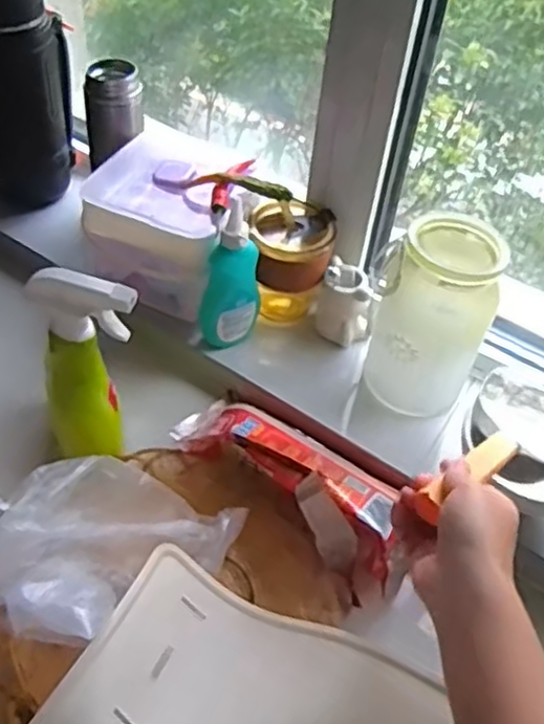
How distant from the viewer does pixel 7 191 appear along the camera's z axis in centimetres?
85.4

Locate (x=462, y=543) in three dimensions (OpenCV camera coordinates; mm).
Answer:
(111, 103, 440)

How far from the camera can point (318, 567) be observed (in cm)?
58.1

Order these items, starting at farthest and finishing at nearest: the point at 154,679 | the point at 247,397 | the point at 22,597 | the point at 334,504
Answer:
the point at 247,397 > the point at 334,504 > the point at 154,679 > the point at 22,597

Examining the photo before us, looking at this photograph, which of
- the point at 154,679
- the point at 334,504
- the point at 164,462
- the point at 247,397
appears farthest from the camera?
the point at 247,397

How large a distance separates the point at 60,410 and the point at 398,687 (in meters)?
0.340

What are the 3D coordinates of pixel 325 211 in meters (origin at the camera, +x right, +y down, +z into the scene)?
(0.053, -0.156, 0.711)

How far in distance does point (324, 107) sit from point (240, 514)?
0.378 meters

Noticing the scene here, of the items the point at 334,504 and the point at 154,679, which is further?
the point at 334,504

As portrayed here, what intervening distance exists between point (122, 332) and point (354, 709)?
32.2cm

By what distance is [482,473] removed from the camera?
53.2 centimetres

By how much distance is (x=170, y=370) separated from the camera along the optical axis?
742 millimetres

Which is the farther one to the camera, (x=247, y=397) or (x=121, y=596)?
(x=247, y=397)

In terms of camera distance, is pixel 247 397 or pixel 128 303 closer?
pixel 128 303

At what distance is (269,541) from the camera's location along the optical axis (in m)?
0.619

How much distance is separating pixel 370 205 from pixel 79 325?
1.023 feet

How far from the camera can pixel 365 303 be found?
702mm

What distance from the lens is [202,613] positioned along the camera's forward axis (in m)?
0.561

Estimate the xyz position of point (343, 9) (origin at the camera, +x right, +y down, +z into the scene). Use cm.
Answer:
(6.1, -30.4, 58.3)

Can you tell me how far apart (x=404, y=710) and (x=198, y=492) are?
0.226m

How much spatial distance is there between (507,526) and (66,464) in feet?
0.999

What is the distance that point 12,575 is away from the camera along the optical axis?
0.485 meters

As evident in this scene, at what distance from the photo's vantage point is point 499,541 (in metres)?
0.448
